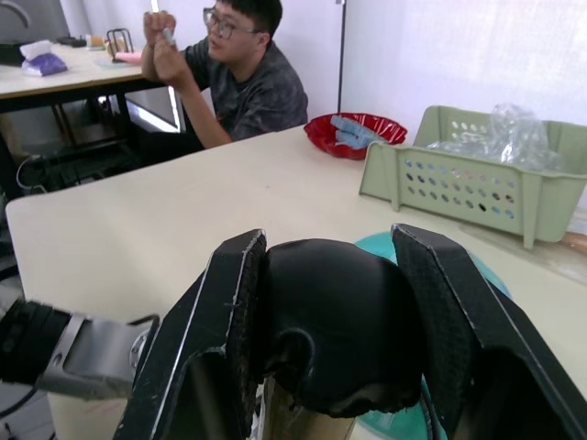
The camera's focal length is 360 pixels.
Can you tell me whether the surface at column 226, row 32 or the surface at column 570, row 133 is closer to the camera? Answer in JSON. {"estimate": "surface at column 570, row 133"}
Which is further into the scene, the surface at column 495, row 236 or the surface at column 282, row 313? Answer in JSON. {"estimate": "surface at column 495, row 236"}
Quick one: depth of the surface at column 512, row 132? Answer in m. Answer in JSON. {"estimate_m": 0.549}
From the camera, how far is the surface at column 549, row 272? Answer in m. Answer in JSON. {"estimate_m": 0.464}
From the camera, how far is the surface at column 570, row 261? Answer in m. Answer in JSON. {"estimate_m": 0.477}
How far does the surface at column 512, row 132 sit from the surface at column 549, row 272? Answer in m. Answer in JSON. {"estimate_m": 0.220}
